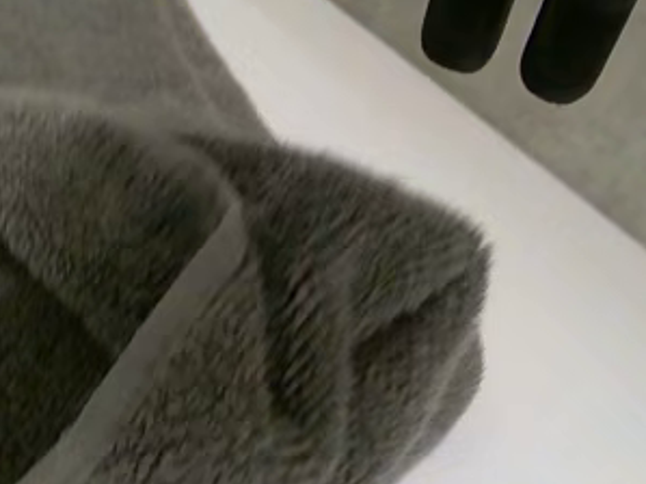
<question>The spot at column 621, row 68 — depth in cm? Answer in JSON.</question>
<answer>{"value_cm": 70.0}</answer>
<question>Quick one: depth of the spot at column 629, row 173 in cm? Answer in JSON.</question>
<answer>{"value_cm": 71.9}</answer>
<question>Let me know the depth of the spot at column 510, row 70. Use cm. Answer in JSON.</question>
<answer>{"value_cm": 73.6}</answer>
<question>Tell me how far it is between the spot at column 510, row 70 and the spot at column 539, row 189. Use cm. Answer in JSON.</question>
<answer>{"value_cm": 11.1}</answer>
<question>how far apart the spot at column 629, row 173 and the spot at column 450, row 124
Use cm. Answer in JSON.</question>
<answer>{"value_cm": 15.4}</answer>
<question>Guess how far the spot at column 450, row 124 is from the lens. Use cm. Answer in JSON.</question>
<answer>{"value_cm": 69.9}</answer>
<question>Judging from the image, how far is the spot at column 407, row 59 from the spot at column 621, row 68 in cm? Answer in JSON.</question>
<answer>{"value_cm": 17.8}</answer>
